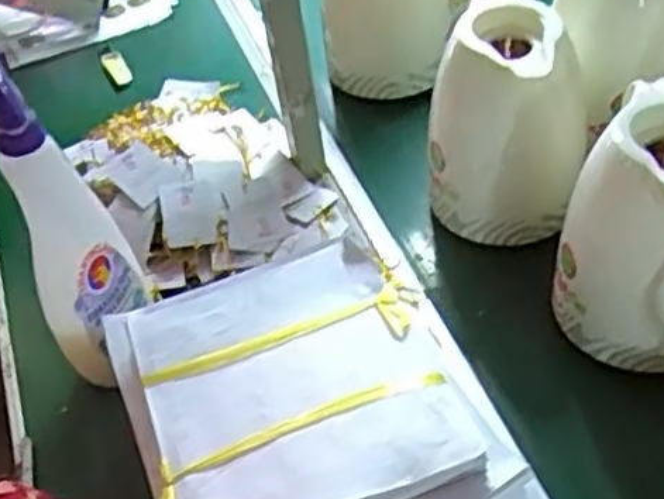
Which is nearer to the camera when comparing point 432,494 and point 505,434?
point 432,494

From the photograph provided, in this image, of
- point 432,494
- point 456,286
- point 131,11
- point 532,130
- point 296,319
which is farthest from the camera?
point 131,11

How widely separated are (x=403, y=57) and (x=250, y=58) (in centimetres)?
18.6

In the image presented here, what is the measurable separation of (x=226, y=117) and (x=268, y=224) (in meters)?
0.11

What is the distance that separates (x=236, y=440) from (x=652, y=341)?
0.33 meters

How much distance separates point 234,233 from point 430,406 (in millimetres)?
300

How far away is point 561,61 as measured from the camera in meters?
0.71

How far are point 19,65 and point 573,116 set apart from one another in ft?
1.76

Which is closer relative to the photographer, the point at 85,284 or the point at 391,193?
the point at 85,284

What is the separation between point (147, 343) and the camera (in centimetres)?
61.7

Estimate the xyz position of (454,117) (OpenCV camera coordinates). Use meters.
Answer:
(0.103, -0.111, 0.745)

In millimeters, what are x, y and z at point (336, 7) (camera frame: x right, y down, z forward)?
(4, -237, 872)

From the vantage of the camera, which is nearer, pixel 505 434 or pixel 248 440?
pixel 248 440

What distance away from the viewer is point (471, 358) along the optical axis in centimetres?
73.9

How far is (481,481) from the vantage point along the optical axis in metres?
0.54

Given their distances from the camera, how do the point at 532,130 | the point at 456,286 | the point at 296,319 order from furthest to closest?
the point at 456,286 → the point at 532,130 → the point at 296,319

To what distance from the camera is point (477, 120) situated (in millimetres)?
733

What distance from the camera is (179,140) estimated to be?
0.81m

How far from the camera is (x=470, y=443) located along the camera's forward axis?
53.1cm

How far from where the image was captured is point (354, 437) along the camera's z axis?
54.1cm

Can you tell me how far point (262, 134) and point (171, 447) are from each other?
1.245 ft

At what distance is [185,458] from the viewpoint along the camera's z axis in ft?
1.82

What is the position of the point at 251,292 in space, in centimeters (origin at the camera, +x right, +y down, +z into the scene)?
(-5.9, 3.2, 65.2)
